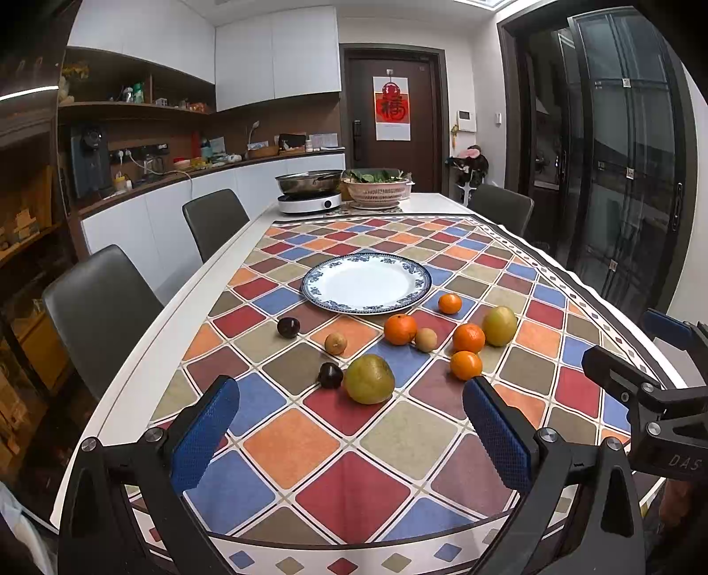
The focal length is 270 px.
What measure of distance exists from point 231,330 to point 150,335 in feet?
0.528

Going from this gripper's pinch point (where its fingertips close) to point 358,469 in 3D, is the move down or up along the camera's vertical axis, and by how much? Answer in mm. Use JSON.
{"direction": "down", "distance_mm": 106}

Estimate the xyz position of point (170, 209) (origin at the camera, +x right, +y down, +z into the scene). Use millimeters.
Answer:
(-891, -450, 1071)

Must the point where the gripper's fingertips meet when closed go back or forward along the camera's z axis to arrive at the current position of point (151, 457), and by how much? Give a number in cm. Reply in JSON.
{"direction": "back", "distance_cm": 8.0}

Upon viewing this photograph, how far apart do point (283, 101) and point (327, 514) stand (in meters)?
2.423

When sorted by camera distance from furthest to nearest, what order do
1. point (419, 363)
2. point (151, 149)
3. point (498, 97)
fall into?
point (498, 97), point (151, 149), point (419, 363)

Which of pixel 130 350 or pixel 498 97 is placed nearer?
pixel 130 350

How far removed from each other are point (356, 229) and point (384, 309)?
434mm

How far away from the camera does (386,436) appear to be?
0.223m

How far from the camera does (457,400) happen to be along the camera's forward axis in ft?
0.820

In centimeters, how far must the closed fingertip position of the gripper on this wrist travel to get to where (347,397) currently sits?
15.0

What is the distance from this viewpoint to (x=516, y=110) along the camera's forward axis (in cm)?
138.1

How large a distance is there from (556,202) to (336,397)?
1.914m

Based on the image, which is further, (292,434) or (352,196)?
(352,196)

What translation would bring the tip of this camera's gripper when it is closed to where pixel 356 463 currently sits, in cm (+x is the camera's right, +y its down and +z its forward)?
(0.5, 10.3, 7.1)

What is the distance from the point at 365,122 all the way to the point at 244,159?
1153mm

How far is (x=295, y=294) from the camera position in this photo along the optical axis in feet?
1.492

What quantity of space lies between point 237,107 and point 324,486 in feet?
7.820

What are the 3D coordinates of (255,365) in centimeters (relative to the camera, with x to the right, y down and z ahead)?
(-11.5, 7.9, 31.1)

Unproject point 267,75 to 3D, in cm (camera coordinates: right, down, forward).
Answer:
(-63.9, -173.5, 148.5)

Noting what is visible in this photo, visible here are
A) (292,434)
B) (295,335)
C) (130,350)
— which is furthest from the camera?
(130,350)

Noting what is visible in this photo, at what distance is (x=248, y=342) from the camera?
0.350 metres

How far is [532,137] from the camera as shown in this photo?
1449 millimetres

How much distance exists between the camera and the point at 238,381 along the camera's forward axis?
0.287m

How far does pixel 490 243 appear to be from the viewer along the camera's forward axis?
2.105 ft

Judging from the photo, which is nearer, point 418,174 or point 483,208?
point 483,208

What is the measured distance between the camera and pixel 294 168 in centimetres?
192.8
